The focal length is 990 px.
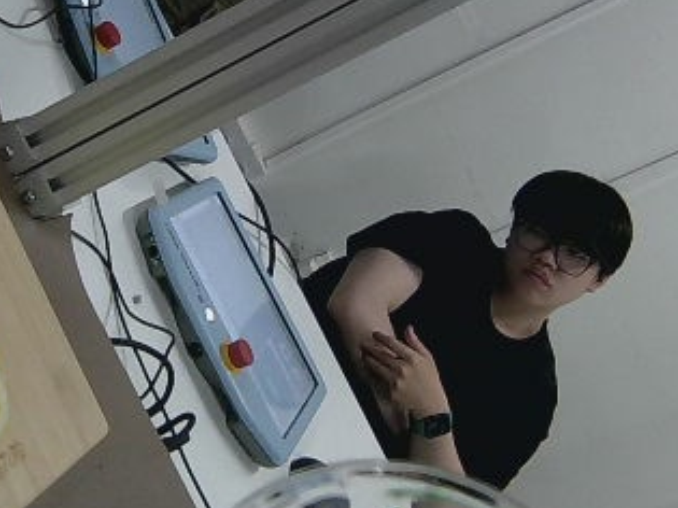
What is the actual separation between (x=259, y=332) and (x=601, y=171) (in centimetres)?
155.5

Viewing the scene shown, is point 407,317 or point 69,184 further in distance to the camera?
point 407,317

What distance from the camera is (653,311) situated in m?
2.534

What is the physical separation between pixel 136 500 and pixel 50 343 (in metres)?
0.122

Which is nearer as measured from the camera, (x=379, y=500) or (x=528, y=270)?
(x=379, y=500)

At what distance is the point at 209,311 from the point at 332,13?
1.646 feet

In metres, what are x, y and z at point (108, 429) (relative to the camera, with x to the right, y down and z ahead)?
(-0.147, 0.111, 0.641)

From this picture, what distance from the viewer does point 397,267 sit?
5.373ft

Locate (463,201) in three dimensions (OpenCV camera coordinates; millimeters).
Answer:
(318, -136, 2555)

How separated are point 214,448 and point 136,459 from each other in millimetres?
325

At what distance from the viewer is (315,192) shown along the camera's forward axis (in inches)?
102.84

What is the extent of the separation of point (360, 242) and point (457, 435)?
35.8 centimetres

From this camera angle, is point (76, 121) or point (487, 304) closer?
point (76, 121)

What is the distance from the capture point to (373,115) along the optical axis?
2508 mm

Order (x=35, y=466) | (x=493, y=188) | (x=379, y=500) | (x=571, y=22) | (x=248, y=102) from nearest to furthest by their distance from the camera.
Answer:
(x=379, y=500) < (x=35, y=466) < (x=248, y=102) < (x=571, y=22) < (x=493, y=188)

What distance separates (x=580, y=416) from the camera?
2.640m

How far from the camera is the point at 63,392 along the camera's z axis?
0.583 meters

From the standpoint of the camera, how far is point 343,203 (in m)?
2.610

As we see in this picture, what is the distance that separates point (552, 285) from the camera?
1.659 meters

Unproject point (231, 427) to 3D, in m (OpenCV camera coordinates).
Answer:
(-0.109, 0.174, 1.022)

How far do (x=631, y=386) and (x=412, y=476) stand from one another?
7.967 feet

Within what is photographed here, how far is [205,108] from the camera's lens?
0.601 metres

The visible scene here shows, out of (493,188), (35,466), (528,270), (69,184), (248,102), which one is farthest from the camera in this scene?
(493,188)
